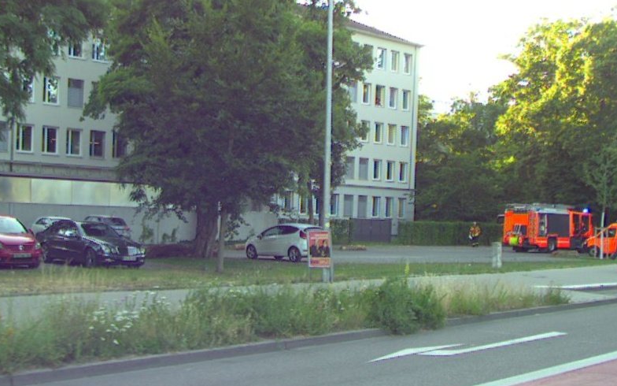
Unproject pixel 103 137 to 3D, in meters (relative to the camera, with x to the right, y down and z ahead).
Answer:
(-14.13, -3.73, 52.68)

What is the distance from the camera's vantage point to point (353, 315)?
40.6 ft

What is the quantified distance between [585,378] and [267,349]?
3.72 meters

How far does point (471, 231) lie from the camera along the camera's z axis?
65.6m

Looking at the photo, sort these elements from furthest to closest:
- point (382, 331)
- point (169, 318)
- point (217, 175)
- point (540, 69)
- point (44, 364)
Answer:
1. point (540, 69)
2. point (217, 175)
3. point (382, 331)
4. point (169, 318)
5. point (44, 364)

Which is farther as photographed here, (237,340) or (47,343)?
(237,340)

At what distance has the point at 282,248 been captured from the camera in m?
30.8

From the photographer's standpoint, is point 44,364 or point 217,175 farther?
point 217,175

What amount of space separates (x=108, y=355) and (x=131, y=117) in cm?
1866

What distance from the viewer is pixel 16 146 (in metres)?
48.2

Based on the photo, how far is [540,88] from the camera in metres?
78.7

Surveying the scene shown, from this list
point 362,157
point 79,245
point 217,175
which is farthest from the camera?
point 362,157

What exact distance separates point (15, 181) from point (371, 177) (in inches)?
1535

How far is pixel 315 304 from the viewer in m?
12.2

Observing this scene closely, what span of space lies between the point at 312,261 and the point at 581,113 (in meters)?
57.5

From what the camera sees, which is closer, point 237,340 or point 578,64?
point 237,340

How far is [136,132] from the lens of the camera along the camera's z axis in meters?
25.7

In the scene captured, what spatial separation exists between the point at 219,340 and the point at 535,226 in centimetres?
4772

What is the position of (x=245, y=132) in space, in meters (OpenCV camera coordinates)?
(-1.79, -1.60, 21.71)

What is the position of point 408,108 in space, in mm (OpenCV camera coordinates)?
(8691, -7382, 75063)

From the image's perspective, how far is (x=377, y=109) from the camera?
7218 cm

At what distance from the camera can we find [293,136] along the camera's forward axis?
2096 centimetres

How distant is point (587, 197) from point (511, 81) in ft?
52.8
